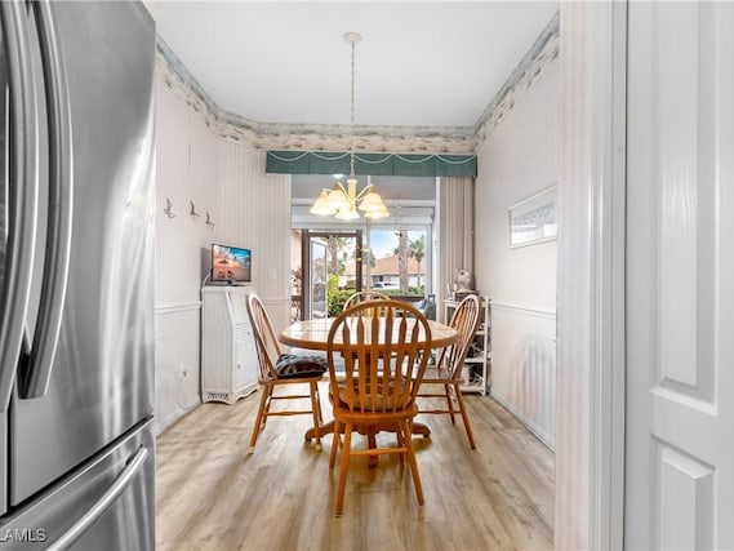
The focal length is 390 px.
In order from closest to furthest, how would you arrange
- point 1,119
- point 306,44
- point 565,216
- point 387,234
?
point 1,119 < point 565,216 < point 306,44 < point 387,234

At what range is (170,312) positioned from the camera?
3019 millimetres

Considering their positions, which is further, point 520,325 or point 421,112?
point 421,112

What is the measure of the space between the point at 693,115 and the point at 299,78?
3.17 meters

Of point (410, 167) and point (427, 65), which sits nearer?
point (427, 65)

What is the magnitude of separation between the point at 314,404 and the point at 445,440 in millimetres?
916

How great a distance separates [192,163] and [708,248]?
3.61 meters

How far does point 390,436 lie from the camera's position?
2.71 metres

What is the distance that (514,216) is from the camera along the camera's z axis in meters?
3.30

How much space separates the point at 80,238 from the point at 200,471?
1915 mm

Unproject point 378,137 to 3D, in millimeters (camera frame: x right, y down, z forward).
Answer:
(132, -1546, 4393)

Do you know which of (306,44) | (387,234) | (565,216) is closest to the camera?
(565,216)

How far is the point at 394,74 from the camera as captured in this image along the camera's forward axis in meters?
3.25

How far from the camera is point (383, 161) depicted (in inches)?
172

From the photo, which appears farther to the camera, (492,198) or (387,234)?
(387,234)

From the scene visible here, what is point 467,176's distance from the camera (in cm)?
435

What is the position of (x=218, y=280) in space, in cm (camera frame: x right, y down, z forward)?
(-136, 5, 362)

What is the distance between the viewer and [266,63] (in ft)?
10.3

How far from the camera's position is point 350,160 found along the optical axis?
4341mm

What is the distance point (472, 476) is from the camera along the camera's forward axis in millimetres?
2120

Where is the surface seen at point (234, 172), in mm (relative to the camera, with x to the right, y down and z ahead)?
(-1408, -1096, 4180)

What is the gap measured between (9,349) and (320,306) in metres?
5.87

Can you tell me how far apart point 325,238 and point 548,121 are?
424 cm
